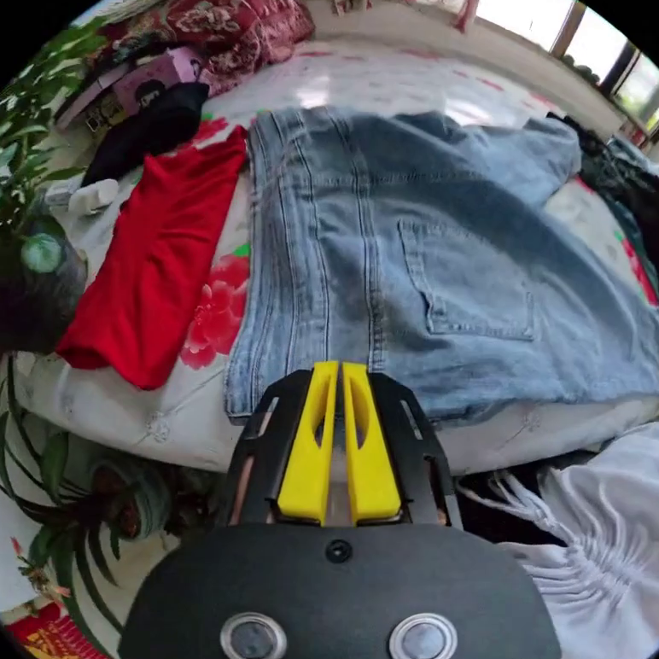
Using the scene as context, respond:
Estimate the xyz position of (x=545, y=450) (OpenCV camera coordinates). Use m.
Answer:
(0.219, 0.114, 0.159)

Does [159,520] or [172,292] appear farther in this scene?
[159,520]

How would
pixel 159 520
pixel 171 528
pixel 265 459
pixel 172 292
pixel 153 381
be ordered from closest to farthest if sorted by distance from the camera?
pixel 265 459 < pixel 153 381 < pixel 172 292 < pixel 159 520 < pixel 171 528

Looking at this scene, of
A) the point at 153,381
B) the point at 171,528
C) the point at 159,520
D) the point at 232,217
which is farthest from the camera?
the point at 171,528

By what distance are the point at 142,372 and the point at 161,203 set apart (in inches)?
8.62

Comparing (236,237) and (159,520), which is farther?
(159,520)

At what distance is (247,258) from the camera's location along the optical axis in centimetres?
23.1

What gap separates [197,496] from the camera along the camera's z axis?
2.359 feet

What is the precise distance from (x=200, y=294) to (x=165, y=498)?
0.635 metres

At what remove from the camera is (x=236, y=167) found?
25.2 centimetres

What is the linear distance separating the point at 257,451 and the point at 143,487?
65.0 centimetres

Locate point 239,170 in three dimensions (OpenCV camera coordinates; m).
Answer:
(-0.114, -0.204, 0.260)

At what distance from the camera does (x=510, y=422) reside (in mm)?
167

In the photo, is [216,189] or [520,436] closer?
[520,436]

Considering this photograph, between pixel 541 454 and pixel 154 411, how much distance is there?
0.386 m

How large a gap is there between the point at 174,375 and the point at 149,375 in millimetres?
31

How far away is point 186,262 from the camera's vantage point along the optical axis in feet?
0.705

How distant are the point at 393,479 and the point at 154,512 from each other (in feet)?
2.336

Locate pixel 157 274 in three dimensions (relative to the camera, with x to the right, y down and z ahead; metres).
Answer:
(-0.173, -0.061, 0.207)

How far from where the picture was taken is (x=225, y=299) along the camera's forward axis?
0.217 meters

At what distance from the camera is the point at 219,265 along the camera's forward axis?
0.757ft

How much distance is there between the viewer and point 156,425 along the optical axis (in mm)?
179

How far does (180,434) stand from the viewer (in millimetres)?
178
